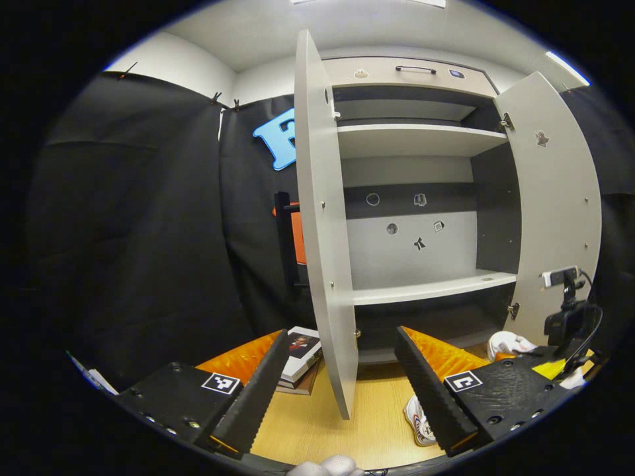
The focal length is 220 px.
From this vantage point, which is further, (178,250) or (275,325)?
(275,325)

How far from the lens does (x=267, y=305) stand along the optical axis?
0.912 metres

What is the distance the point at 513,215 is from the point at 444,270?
0.320m

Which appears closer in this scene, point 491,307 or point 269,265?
point 491,307

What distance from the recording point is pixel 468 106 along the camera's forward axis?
385mm

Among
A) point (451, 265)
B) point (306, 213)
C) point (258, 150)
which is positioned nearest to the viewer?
point (306, 213)

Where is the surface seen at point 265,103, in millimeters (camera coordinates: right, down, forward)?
(-292, -765, 844)

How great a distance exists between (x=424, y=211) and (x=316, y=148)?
0.518m

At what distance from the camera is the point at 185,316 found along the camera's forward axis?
62.9 centimetres

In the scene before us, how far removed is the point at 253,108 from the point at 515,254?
125.6 centimetres

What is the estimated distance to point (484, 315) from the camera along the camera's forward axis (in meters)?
0.465

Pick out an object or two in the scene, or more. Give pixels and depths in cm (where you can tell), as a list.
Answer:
- grey shoe cabinet (417, 289): 42.9 cm
- wooden floor (321, 429)
- held shoe (508, 344)

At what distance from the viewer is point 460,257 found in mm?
587

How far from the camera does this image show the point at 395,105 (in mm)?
466

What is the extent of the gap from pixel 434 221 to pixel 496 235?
0.679 feet

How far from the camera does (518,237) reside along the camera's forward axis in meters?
0.340

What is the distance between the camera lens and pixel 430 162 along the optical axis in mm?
562

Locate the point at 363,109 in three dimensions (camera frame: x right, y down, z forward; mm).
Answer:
(119, -431, 504)
